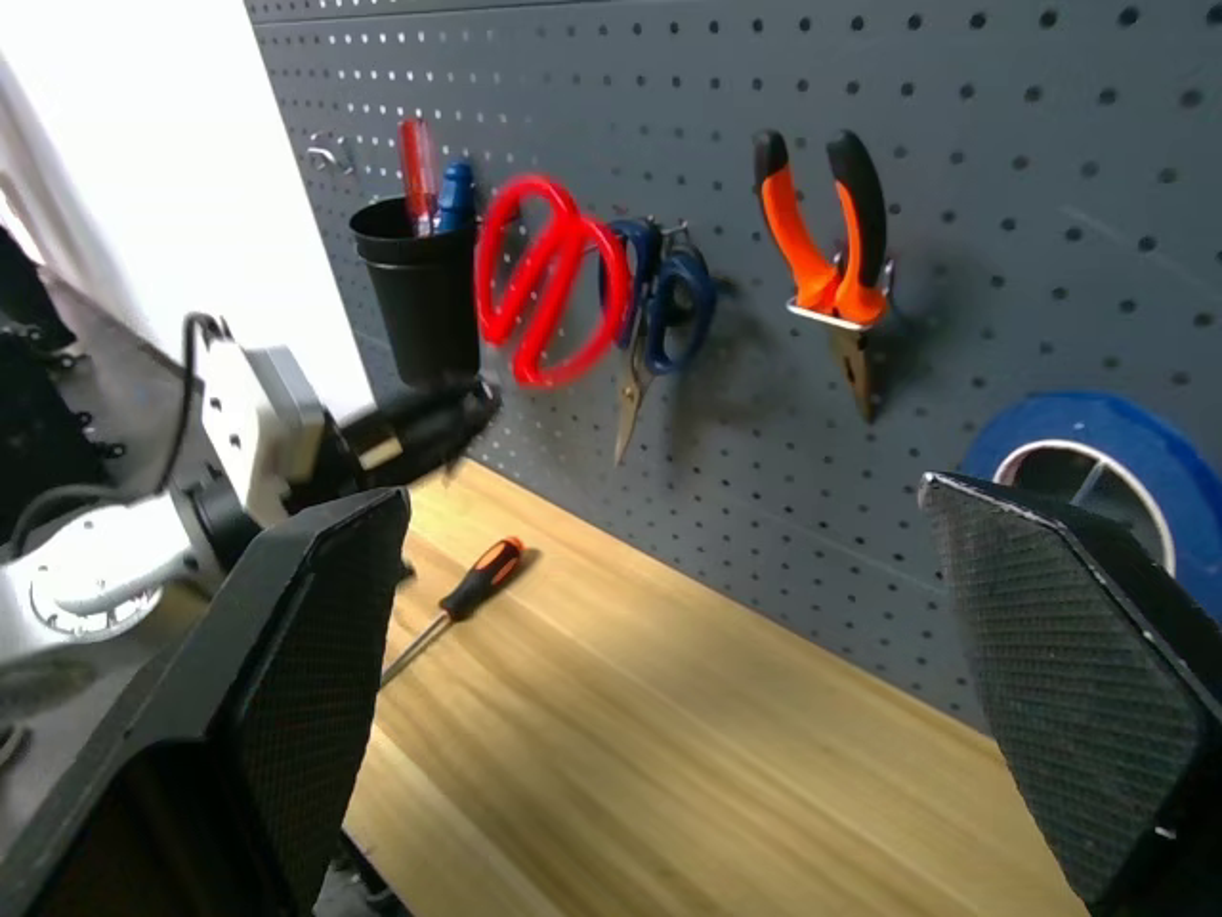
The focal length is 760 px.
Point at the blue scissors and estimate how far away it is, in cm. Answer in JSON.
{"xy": [673, 291], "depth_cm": 41.8}
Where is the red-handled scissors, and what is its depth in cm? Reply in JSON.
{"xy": [569, 220], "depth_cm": 40.2}
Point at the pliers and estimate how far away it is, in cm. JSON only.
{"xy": [837, 291], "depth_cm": 32.0}
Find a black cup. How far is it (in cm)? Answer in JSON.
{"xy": [422, 276], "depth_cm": 47.7}
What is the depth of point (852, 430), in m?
0.416
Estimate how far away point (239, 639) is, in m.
0.065
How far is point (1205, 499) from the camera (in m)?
0.270
